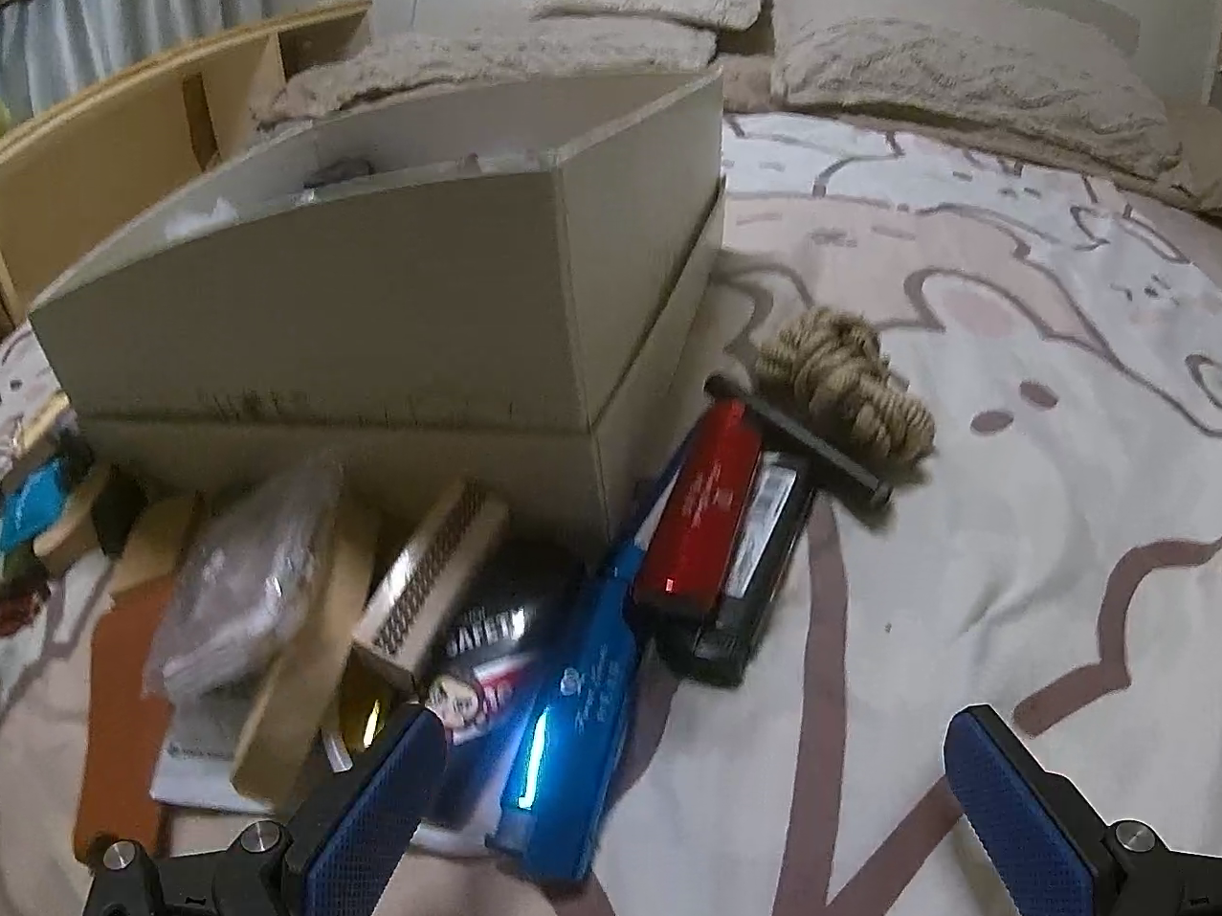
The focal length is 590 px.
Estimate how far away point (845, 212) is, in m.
0.399
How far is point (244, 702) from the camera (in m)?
0.116
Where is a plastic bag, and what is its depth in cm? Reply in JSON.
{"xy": [249, 574], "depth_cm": 12.7}
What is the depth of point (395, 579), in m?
0.136
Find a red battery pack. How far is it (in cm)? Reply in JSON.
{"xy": [690, 552], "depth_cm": 16.3}
